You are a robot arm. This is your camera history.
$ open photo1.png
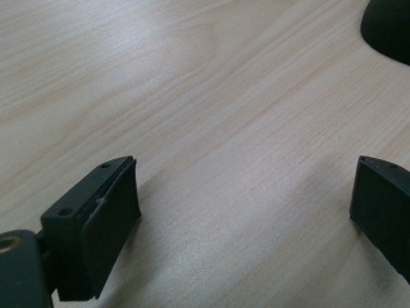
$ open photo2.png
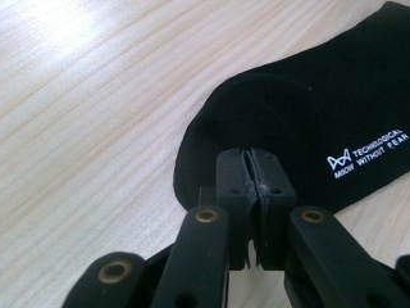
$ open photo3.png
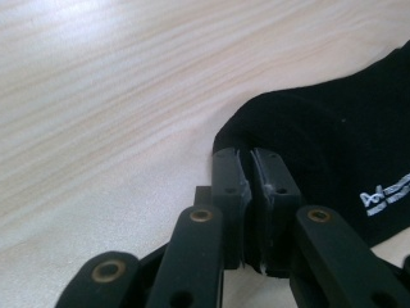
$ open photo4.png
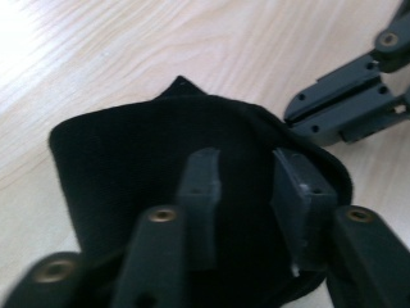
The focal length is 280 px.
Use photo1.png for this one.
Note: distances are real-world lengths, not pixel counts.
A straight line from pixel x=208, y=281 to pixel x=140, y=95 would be 0.086 m long.
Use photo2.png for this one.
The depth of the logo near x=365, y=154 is 0.118 m.
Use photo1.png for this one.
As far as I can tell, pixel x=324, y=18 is 0.157 m from the camera.
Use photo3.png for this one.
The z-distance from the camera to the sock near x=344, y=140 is 0.125 m.
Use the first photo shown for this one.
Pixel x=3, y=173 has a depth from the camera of 0.114 m.
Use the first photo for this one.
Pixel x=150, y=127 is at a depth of 0.123 m.
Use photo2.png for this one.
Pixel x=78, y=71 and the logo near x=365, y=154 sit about 0.148 m from each other.
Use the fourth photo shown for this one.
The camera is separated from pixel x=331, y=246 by 0.068 m.
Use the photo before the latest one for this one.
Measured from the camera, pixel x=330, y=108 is 0.140 m away.
